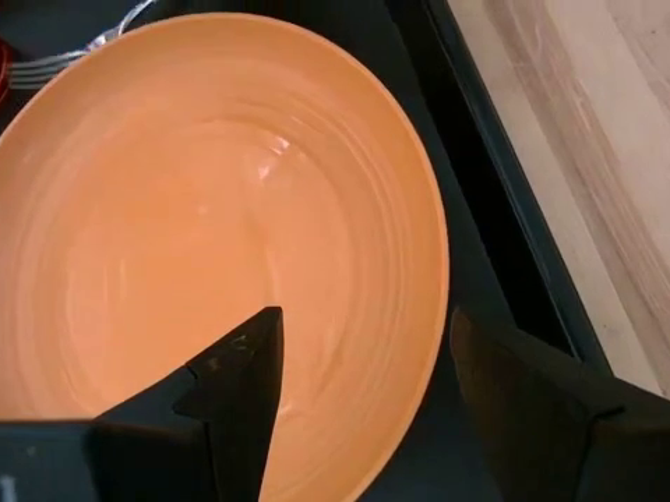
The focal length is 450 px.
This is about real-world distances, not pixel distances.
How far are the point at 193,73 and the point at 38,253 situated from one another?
127 millimetres

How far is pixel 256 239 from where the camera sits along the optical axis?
0.216 meters

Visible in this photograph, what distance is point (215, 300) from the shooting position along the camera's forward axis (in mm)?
216

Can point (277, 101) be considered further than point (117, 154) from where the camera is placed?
No

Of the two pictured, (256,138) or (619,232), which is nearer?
(619,232)

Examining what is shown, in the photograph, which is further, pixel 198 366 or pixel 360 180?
pixel 360 180

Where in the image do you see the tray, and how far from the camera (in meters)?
(479, 265), 0.192 meters

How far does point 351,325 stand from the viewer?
0.622 feet

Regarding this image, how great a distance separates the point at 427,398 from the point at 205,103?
0.171 meters

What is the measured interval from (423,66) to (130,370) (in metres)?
0.204

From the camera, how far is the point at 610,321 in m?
0.178

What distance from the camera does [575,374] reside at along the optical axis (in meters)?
0.071

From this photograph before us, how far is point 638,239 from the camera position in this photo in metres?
0.182

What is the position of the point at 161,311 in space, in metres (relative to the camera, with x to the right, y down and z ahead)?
(-0.086, 0.030, 0.222)

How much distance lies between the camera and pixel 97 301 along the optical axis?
23.2 centimetres

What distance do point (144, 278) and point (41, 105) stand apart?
0.102 metres

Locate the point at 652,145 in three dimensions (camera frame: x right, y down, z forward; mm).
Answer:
(132, -44, 188)

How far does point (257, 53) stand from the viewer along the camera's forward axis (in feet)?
0.677
